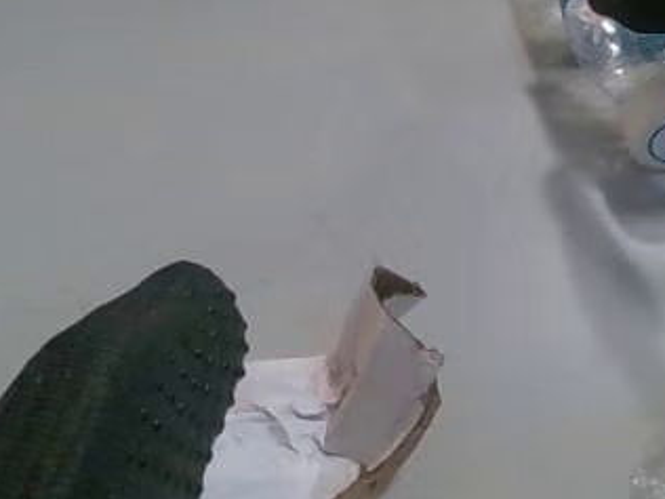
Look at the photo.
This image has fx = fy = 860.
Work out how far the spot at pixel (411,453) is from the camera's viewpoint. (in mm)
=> 194mm
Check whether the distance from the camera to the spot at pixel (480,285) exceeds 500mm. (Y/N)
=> N
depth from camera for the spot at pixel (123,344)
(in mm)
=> 80mm
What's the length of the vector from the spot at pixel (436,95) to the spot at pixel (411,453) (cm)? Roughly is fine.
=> 17cm
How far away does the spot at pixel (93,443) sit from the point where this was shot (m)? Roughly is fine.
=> 0.07m
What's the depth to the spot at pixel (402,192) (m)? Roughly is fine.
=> 0.28m
